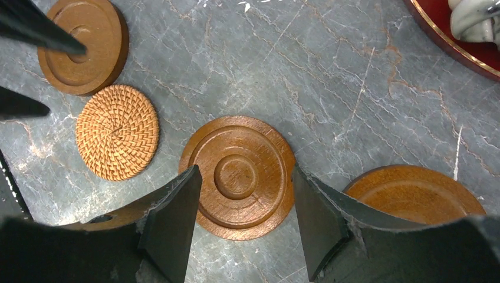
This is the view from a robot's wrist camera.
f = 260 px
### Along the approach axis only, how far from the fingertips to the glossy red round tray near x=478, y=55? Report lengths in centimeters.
7.8 centimetres

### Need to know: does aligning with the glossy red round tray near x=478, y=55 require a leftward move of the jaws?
no

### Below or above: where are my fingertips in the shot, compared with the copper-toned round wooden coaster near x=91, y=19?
below

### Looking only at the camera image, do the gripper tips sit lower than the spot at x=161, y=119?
yes

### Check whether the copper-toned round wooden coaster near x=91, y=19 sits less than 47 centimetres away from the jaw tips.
yes

